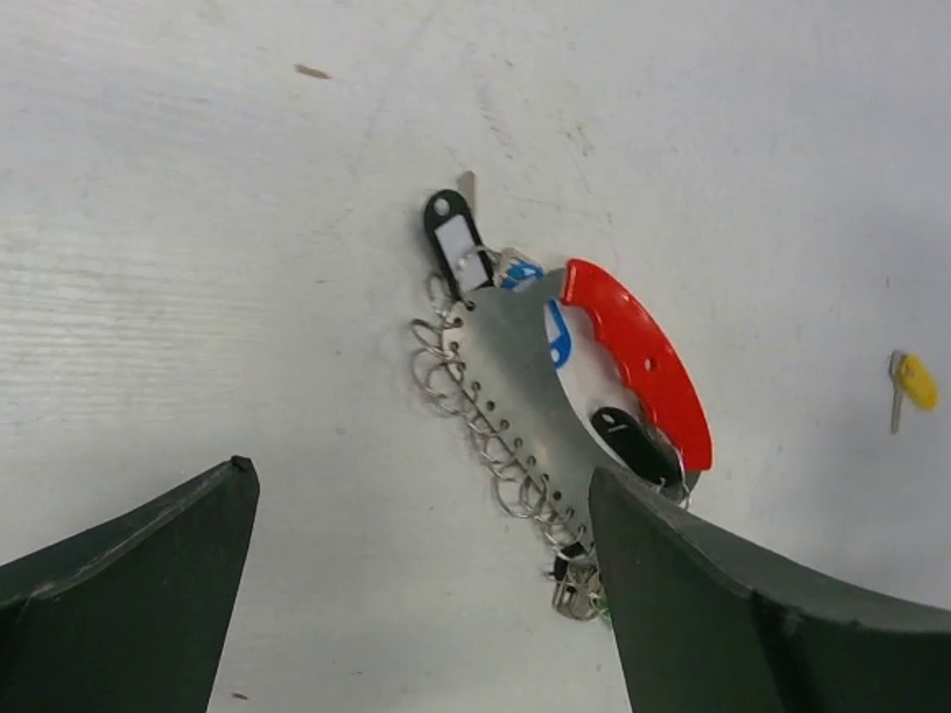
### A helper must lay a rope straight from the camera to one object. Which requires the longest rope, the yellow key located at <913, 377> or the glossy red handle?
the yellow key

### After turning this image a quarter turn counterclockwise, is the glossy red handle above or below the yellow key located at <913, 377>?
below

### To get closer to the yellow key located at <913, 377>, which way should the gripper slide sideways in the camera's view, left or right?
right

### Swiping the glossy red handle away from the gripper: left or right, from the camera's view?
right

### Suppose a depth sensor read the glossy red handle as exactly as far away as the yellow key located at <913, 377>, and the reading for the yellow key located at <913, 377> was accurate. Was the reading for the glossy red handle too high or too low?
too high

